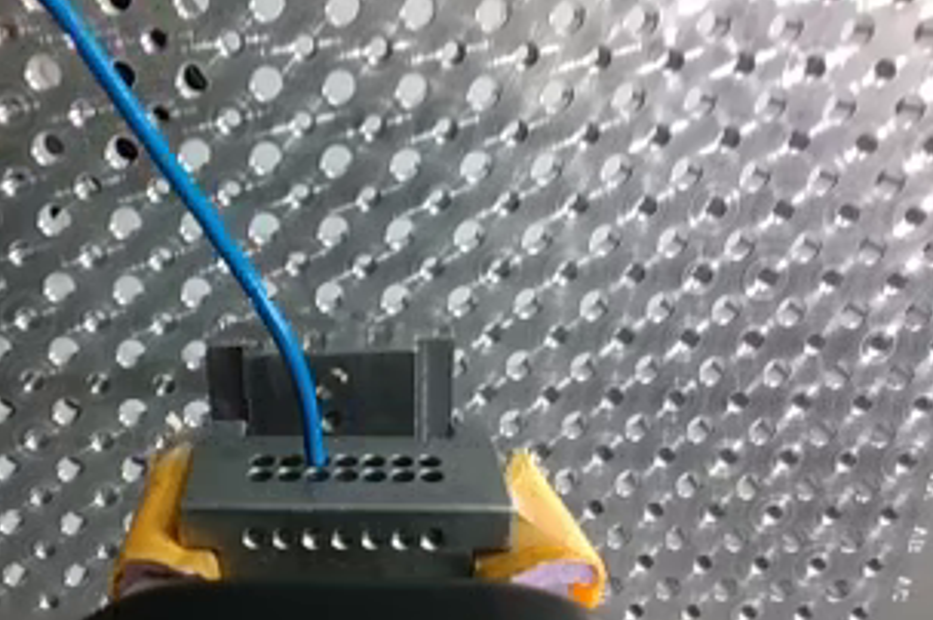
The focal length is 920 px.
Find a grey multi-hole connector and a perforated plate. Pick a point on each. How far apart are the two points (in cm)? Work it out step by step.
Grey multi-hole connector: at (394, 514), depth ~ 11.4 cm
Perforated plate: at (615, 164), depth ~ 26.7 cm
Difference in the image plane ~ 10.5 cm
Depth difference = 26.7 - 11.4 = 15.3 cm
Total distance = sqrt(difference in the image plane**2 + depth difference**2) = sqrt(10.5**2 + 15.3**2) = 18.6 cm
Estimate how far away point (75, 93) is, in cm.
25.3
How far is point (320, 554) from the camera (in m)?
0.116
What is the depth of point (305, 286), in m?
0.275
